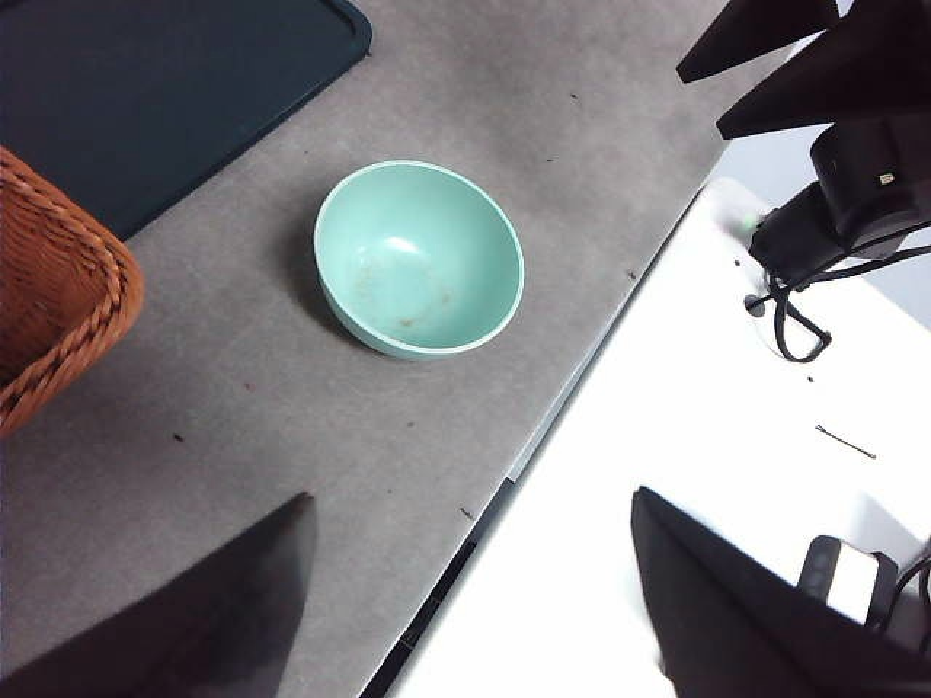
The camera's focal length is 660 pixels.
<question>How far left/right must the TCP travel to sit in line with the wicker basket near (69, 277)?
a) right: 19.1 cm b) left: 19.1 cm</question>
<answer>b</answer>
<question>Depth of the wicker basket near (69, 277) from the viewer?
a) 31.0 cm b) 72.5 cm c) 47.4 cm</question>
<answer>a</answer>
